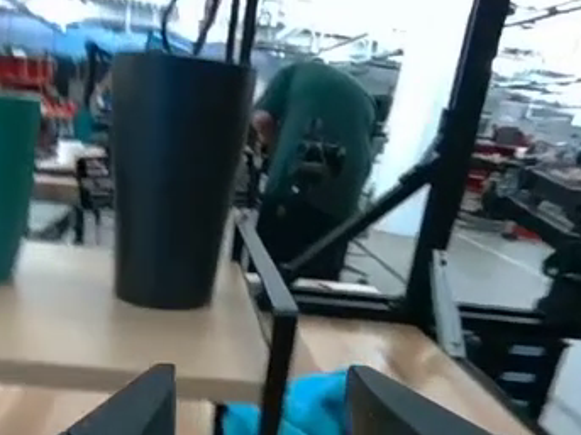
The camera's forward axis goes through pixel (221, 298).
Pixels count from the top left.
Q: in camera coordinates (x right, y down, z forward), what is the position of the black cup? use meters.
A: -0.019, -0.094, 0.255
